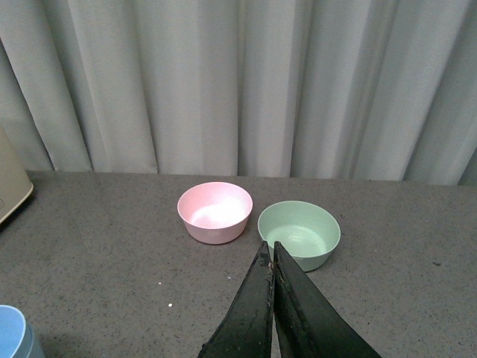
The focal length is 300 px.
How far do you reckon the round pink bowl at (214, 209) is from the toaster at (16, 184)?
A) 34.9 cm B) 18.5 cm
A
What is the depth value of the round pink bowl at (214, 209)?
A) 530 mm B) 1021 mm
A
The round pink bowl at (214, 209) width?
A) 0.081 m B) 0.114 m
B
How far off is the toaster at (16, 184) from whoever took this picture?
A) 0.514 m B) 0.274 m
A
